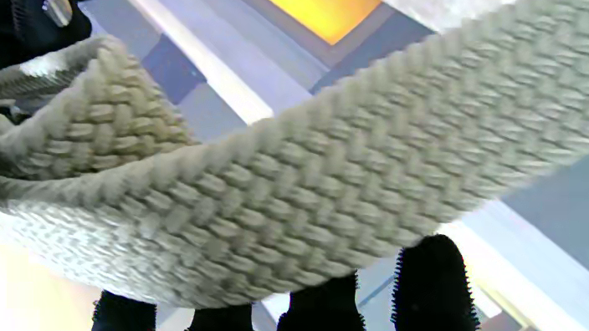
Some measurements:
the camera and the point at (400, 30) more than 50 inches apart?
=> no
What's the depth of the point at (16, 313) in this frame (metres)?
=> 0.512 metres
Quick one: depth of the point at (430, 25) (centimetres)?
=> 46.4 centimetres
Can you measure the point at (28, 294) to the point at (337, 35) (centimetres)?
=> 47.8 centimetres
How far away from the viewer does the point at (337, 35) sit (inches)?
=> 19.9 inches
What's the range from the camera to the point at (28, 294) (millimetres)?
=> 516 millimetres
